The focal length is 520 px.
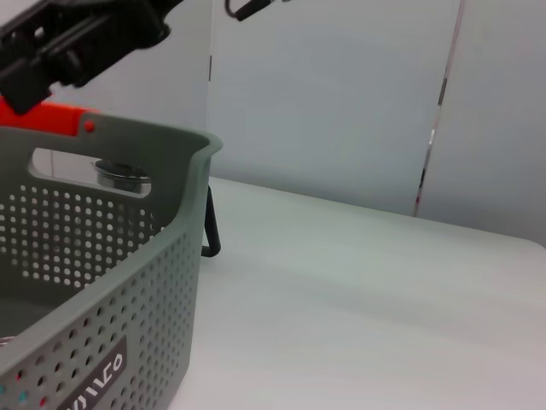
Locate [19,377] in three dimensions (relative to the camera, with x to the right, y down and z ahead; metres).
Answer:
(-0.093, 0.064, 0.197)

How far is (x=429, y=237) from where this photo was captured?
765 mm

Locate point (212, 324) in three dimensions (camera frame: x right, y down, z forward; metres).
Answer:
(-0.051, 0.108, 0.487)

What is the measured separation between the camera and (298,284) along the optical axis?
1.898 ft

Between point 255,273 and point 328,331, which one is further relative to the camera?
point 255,273

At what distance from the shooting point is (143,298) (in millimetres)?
286

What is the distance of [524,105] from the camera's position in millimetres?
816

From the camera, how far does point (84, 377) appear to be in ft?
0.787

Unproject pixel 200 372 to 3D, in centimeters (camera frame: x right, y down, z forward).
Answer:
(-5.4, 13.2, 42.0)

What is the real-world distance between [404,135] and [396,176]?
2.78 inches

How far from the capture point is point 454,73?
825 mm

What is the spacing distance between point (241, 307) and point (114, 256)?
141 millimetres

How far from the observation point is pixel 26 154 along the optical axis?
433 mm

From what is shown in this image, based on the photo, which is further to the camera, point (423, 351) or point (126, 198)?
point (423, 351)

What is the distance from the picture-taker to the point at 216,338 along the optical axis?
0.466 metres

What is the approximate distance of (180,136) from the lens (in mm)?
393

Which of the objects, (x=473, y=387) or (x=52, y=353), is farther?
(x=473, y=387)

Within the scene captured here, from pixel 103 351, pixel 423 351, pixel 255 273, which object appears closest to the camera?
pixel 103 351

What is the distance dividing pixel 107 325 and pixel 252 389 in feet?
0.629

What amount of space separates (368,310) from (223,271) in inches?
6.53

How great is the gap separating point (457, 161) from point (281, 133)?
0.297 m

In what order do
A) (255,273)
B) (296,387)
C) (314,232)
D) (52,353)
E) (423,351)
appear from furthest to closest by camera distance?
(314,232) > (255,273) > (423,351) > (296,387) > (52,353)

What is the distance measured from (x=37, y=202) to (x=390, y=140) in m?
0.596
